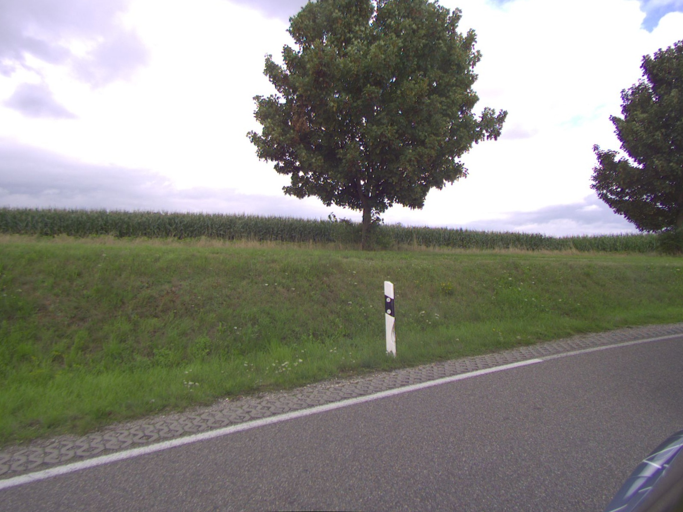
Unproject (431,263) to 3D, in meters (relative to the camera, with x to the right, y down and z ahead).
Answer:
(2.19, 0.17, 10.58)

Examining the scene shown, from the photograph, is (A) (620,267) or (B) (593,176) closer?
(A) (620,267)

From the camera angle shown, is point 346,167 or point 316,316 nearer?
point 316,316

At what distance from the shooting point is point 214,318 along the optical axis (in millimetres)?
6759

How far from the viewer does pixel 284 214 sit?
1213 inches

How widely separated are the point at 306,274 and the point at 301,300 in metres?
0.80

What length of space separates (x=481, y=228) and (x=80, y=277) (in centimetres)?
3564

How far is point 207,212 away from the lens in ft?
94.0

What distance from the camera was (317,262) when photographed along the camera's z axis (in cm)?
905

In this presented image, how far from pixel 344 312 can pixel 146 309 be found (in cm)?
345

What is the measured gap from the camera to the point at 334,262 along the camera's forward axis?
928 cm

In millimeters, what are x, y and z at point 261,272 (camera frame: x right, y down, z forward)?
(-1576, 316, 8288)

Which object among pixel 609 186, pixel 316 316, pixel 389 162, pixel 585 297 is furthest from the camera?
pixel 609 186

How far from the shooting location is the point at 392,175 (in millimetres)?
15637

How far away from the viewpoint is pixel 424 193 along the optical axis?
17.3m

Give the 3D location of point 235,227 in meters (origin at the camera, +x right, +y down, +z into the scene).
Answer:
(-6.51, -1.67, 25.60)

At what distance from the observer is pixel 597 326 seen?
8355 millimetres

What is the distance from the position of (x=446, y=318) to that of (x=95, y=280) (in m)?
6.52

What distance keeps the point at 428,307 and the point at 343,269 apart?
6.33ft

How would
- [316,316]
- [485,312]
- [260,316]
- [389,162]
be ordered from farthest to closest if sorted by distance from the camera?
1. [389,162]
2. [485,312]
3. [316,316]
4. [260,316]

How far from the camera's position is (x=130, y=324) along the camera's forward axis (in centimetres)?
608

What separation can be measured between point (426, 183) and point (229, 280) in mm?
11381

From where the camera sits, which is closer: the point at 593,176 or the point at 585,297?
the point at 585,297
